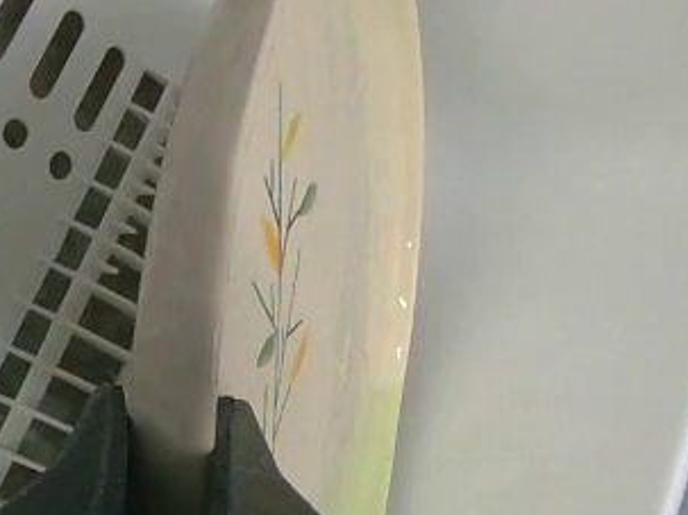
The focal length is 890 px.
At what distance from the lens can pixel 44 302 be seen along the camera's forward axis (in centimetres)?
26.7

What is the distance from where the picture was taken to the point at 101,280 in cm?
28.2

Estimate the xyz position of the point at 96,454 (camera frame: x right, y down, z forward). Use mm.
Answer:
(-31, 24, 106)

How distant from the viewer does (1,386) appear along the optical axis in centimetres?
25.7

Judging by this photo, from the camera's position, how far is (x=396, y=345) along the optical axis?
0.889ft

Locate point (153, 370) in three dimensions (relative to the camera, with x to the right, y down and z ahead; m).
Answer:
(-0.026, 0.015, 0.117)

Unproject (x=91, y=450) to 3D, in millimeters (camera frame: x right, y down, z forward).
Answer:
(-32, 24, 108)

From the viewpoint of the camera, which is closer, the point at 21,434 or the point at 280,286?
the point at 280,286

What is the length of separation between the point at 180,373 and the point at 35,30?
181 millimetres

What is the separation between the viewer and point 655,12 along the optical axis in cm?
27.4

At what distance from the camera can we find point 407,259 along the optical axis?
266 millimetres

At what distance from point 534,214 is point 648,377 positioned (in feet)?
0.238

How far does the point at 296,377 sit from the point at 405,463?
120 millimetres

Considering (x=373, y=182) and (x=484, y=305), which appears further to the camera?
(x=484, y=305)

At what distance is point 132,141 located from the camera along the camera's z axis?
0.288 meters

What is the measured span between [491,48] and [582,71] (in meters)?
0.030

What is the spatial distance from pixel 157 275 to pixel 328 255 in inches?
4.09

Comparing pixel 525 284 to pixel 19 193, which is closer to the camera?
pixel 19 193

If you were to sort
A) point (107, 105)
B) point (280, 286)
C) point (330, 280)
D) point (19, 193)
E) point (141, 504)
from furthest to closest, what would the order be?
point (107, 105) > point (19, 193) > point (330, 280) > point (280, 286) > point (141, 504)

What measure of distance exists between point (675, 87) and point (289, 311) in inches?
6.31

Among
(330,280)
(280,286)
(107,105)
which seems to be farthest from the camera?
(107,105)

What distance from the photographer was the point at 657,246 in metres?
0.306

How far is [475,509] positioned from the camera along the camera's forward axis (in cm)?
29.8
